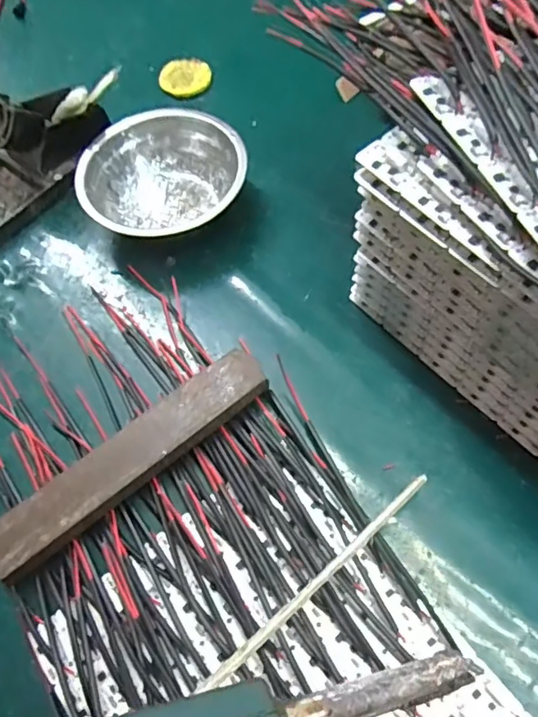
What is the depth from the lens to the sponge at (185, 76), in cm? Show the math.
Edge pixels: (158, 78), (212, 78)
True size across the view ≈ 5.1 cm
Size in pixels = 212 − 158 = 54 px
Focal length ≈ 540 px
Distance = focal length × true size ÷ size in pixels = 540 × 5.1 ÷ 54 = 51.0 cm
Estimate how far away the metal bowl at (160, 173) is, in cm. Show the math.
Edge pixels: (75, 173), (247, 173)
True size across the view ≈ 13.9 cm
Size in pixels = 247 − 75 = 172 px
Distance = focal length × true size ÷ size in pixels = 540 × 13.9 ÷ 172 = 43.6 cm
